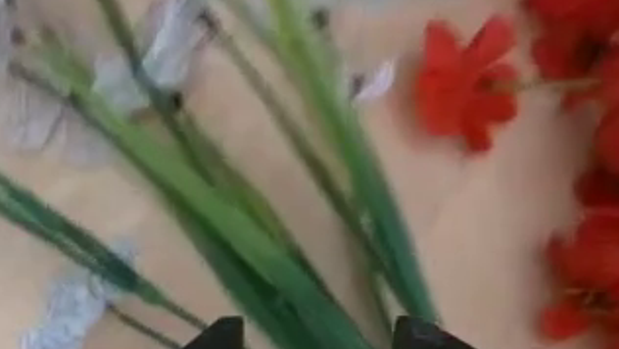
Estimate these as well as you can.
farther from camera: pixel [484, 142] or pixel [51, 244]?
Pixel [484, 142]
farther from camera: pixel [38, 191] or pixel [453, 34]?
Pixel [453, 34]
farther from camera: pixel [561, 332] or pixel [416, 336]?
Pixel [561, 332]
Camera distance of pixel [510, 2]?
~20.0 cm
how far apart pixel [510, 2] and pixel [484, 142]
~4.8 cm
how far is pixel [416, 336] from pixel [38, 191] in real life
~10.2 cm
